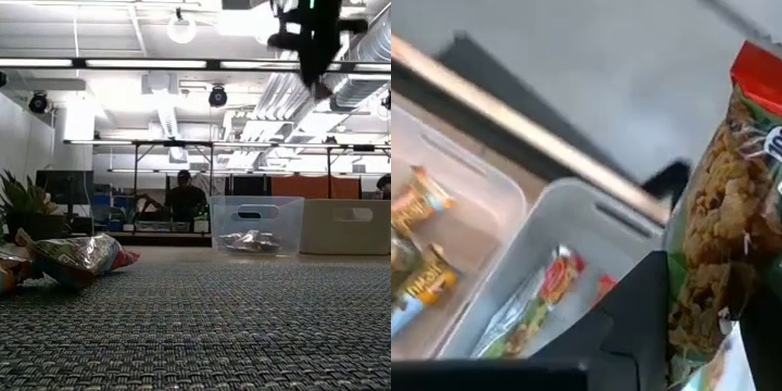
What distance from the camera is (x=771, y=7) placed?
1790 mm

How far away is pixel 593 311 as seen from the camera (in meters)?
0.071

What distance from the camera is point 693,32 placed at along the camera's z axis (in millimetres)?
1633

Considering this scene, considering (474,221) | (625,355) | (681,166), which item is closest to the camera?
(625,355)

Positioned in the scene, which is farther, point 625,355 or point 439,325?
point 439,325

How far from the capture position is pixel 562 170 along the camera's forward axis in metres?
0.414

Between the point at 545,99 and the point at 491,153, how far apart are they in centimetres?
103.9

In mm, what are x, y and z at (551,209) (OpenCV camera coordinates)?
(-27, 12, 348)

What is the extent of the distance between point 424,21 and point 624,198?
1204 mm

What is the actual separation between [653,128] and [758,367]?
1.440m

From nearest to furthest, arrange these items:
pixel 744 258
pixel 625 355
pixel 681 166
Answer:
pixel 625 355
pixel 744 258
pixel 681 166

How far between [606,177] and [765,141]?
34.7 centimetres

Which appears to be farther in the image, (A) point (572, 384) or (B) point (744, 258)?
(B) point (744, 258)

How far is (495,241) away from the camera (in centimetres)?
38.8

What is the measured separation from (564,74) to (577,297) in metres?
1.184

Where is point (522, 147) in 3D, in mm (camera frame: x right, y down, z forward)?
(-58, -46, 410)

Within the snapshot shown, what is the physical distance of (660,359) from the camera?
0.079 meters

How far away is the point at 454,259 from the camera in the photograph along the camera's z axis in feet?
1.226

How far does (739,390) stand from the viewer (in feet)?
1.266

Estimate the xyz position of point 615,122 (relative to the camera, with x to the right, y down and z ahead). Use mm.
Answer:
(103, -248, 1445)

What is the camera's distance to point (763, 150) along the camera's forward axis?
0.081 meters

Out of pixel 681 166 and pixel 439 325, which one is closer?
pixel 439 325

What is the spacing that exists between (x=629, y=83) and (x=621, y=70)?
0.055 metres
